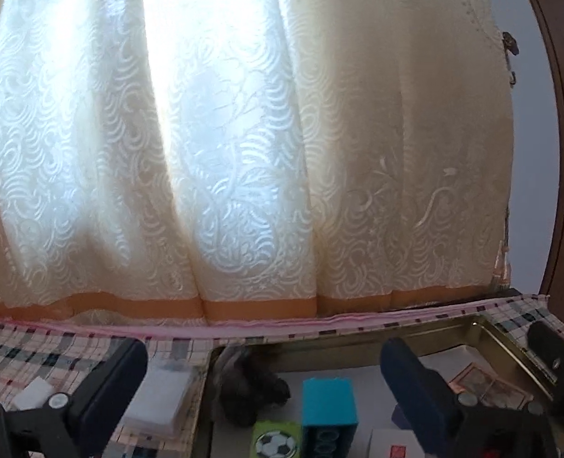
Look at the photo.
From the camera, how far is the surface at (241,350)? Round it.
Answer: 0.19 m
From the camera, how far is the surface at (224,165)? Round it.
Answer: 0.28 m
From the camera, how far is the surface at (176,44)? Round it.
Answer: 0.24 m
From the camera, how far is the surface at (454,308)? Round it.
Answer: 0.35 m
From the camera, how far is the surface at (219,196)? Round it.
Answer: 0.29 m
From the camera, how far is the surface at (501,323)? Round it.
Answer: 0.30 m
